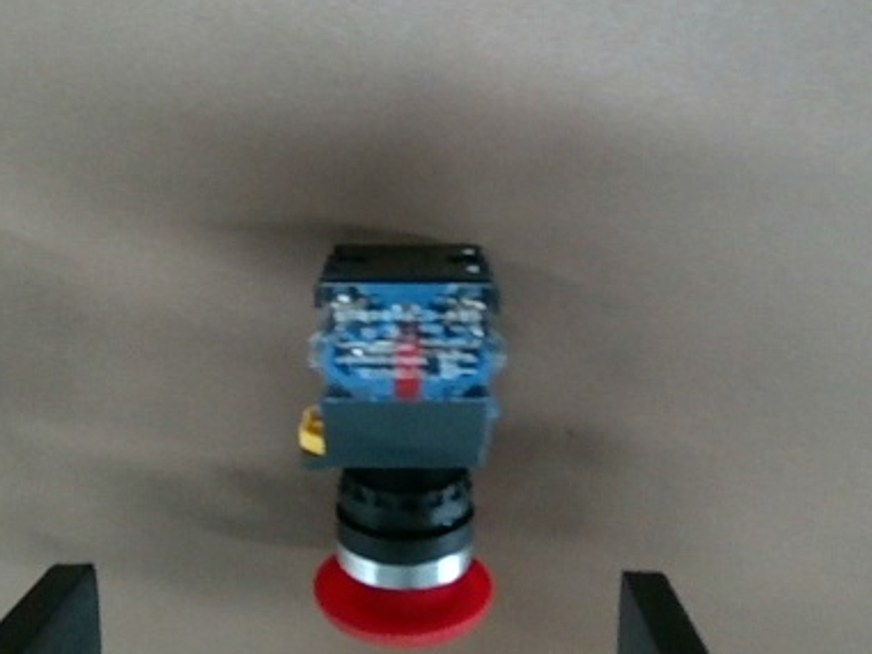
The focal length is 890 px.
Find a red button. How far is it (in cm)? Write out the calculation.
Position in the image: (400, 600)
Edges: (317, 602), (489, 602)
Size in pixels = 489 - 317 = 172 px
Actual size ~ 3.6 cm
Depth = focal length * actual size / size in pixels = 890 * 3.6 / 172 = 18.6 cm
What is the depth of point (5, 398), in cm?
20.3
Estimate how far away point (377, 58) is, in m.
0.182
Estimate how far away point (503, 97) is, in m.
0.183
